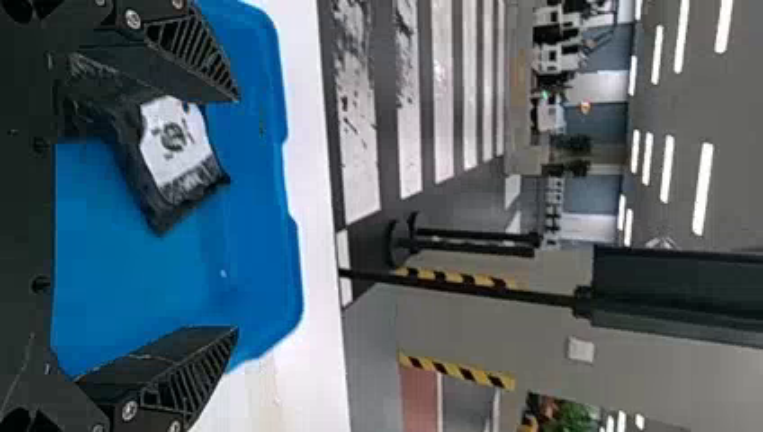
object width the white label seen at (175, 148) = 5.1 centimeters.
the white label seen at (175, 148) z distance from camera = 30.8 centimeters.
